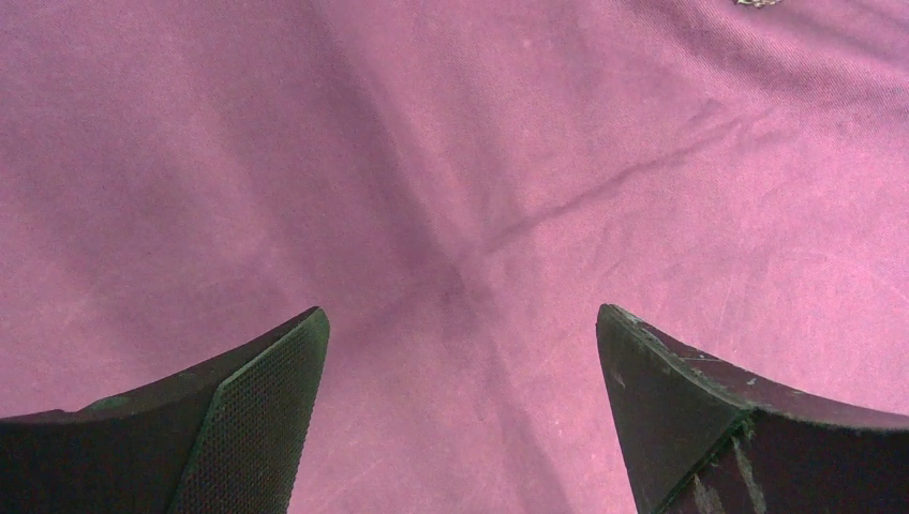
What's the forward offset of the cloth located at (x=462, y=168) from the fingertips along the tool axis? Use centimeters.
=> 6.8
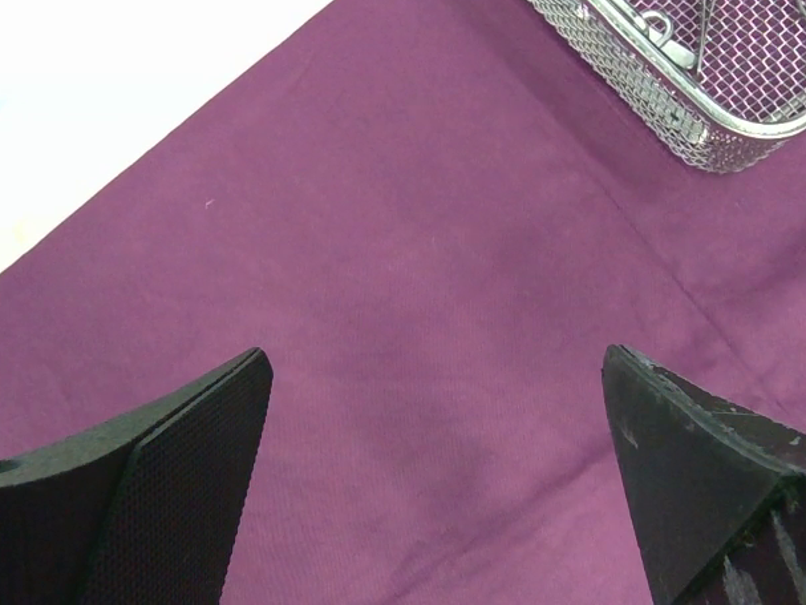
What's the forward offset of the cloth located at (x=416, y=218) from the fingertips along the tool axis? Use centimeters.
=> 15.0
